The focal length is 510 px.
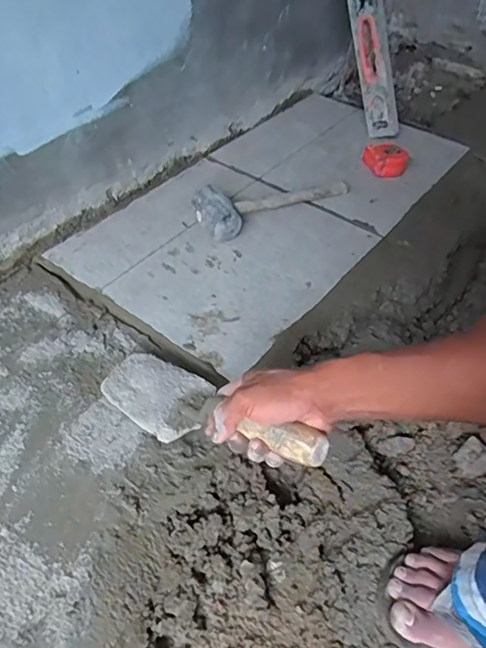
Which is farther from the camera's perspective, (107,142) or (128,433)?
(107,142)

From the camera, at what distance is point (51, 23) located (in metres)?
0.654

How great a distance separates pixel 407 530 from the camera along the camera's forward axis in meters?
0.567

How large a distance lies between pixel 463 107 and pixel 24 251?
105.2 cm

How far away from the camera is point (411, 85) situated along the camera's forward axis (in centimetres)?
136.9

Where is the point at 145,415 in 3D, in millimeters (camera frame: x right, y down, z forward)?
(-111, 104, 575)

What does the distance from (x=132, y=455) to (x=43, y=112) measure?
1.571 ft

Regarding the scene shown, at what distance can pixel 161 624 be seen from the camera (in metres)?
0.503

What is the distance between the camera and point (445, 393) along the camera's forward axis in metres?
0.412

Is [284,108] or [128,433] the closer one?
[128,433]

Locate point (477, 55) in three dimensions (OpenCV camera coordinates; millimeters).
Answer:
(597, -682, 1287)

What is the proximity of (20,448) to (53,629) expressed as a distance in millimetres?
199

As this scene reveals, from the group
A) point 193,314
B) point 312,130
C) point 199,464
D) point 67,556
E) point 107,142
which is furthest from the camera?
point 312,130

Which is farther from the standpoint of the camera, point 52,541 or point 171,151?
point 171,151

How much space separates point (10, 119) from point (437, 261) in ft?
2.173

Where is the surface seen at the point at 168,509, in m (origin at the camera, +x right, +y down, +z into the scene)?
(-0.081, 0.201, 0.551)

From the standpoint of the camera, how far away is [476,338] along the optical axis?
0.383 metres

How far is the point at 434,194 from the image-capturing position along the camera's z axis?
954 mm

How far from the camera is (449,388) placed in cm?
40.8

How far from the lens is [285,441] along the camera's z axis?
45.9 cm

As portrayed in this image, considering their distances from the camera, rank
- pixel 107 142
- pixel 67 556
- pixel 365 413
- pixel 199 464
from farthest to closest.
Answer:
pixel 107 142 > pixel 199 464 > pixel 67 556 > pixel 365 413

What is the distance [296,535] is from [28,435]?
33.0cm

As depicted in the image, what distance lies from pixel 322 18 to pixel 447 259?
0.634 metres
